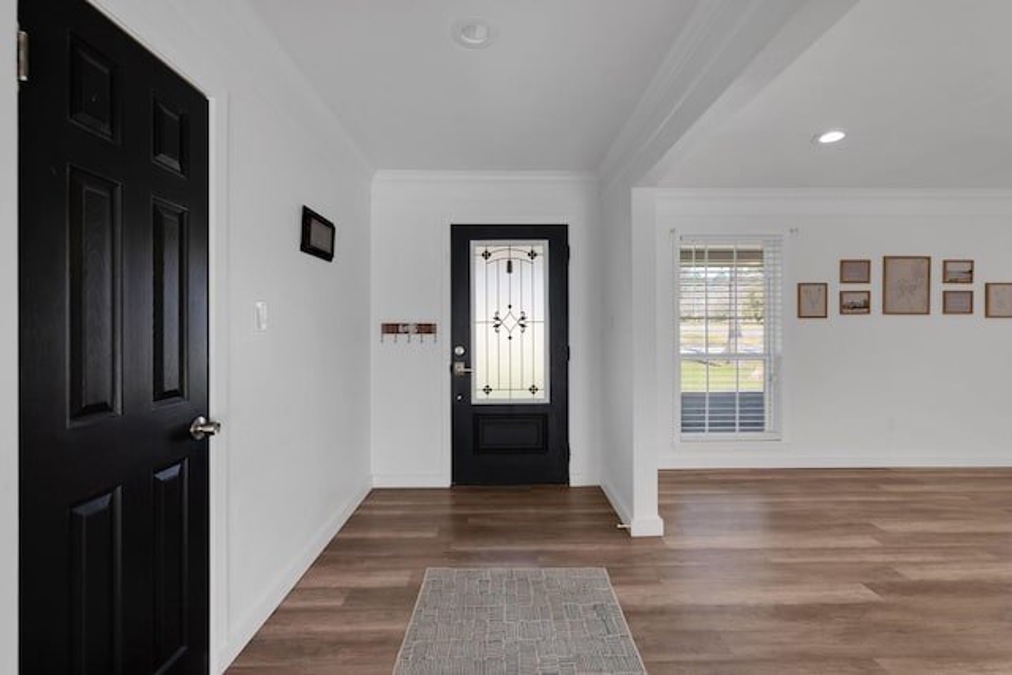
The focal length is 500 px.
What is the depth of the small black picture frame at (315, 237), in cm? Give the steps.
Edges: (302, 206), (332, 261)
True size: about 34.3 cm
Size in pixels = sqrt((332 - 302)^2 + (261 - 206)^2) = 63 px
Distance from the camera = focal length * true size / size in pixels = 500 * 34.3 / 63 = 272.2 cm
